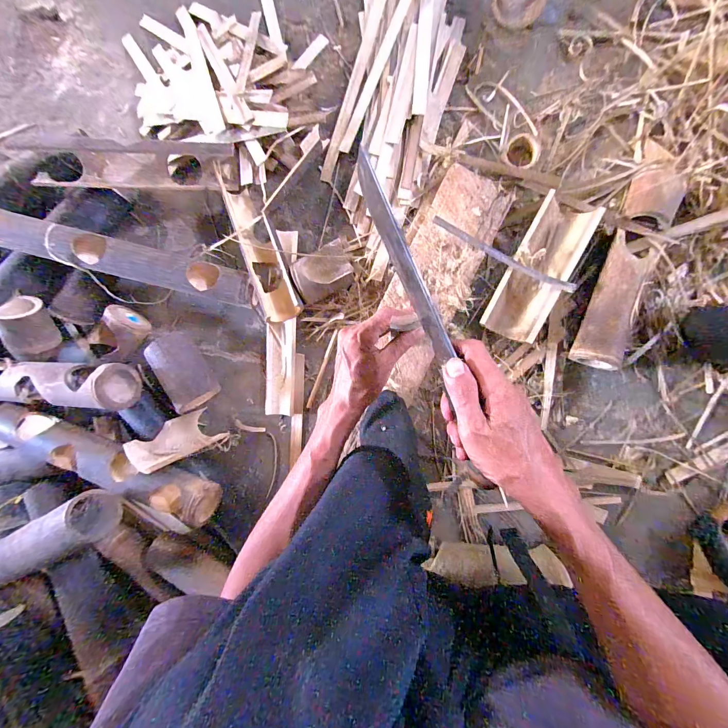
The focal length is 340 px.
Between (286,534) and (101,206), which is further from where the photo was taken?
(101,206)

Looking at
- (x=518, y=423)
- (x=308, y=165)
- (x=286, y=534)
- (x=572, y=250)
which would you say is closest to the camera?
(x=518, y=423)

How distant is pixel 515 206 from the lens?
576 mm

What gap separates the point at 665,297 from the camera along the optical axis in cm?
52.8

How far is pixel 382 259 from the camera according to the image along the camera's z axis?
0.593 meters

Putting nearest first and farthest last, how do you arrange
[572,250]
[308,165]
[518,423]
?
[518,423], [572,250], [308,165]

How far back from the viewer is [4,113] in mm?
787

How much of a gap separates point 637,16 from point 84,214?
103.3 centimetres

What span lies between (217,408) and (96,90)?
79.4 cm

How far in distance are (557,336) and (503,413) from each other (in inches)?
14.20

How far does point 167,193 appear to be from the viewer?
2.192ft

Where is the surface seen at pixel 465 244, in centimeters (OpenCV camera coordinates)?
(16.5, -19.6, 54.8)

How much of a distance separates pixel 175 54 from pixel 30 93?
18.92 inches

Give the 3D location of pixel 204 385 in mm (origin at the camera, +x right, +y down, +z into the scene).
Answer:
(-308, 41, 647)

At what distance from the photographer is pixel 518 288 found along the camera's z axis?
56.2cm

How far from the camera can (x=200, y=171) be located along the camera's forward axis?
2.112 ft

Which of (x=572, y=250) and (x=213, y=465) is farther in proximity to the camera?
(x=213, y=465)

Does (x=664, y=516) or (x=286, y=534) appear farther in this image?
(x=664, y=516)

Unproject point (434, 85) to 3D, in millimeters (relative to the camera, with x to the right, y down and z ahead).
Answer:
(123, -484, 581)

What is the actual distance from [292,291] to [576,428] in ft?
1.737

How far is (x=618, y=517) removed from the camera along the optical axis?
54.9 centimetres

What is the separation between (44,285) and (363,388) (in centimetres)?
70.3

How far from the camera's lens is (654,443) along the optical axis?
1.788 ft
